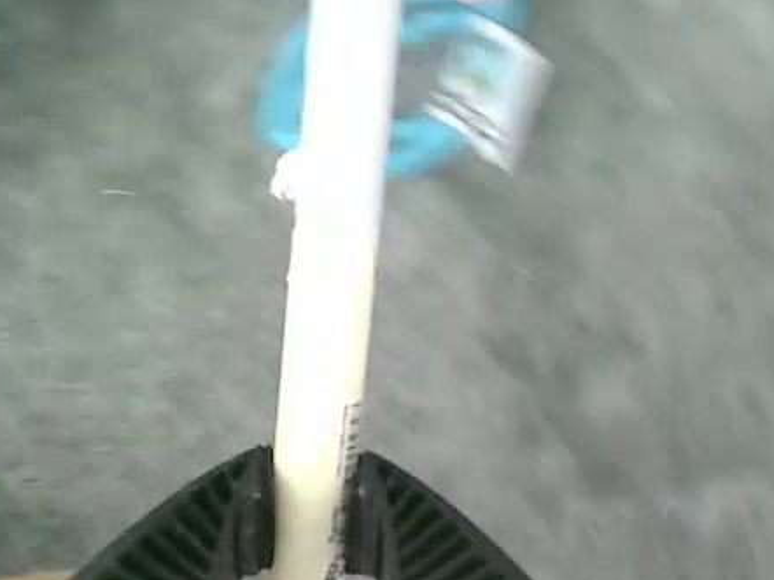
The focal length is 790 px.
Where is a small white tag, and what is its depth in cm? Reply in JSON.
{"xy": [494, 77], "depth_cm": 22.6}
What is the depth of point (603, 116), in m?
0.23
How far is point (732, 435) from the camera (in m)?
0.26
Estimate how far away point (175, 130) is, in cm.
22.2
